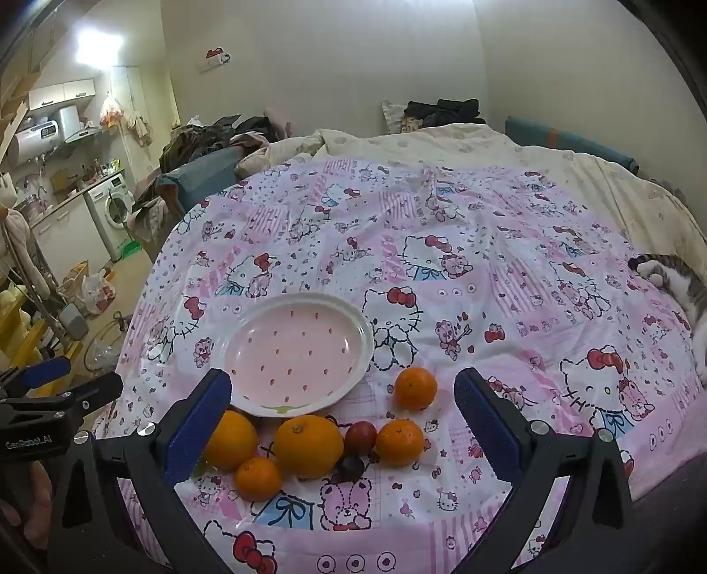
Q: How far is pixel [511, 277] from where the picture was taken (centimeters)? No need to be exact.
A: 35 centimeters
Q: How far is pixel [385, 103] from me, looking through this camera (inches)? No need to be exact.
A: 53 inches
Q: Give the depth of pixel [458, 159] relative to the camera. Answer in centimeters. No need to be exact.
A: 93 centimeters
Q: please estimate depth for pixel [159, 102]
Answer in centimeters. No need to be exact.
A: 221 centimeters
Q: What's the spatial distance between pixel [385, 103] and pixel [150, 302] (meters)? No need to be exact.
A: 1.62 meters
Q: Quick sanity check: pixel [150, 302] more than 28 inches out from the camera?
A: No
